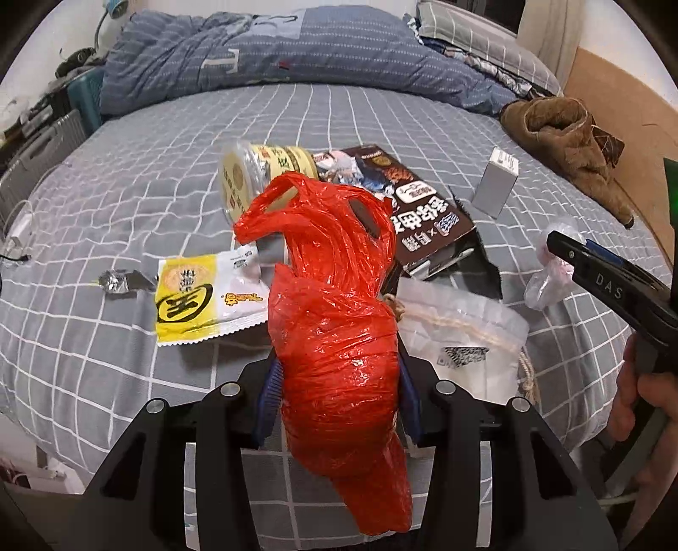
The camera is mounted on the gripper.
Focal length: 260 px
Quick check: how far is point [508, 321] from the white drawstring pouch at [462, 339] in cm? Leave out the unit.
4.5
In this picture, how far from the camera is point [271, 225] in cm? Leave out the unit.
12.3
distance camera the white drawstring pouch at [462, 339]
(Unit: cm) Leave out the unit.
13.6
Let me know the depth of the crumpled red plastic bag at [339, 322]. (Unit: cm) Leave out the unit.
9.3
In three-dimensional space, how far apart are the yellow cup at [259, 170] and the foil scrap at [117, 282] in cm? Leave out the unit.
16.9
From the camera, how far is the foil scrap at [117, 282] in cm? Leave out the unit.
17.9
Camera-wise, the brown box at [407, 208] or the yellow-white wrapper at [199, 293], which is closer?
yellow-white wrapper
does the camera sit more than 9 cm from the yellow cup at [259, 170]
Yes.
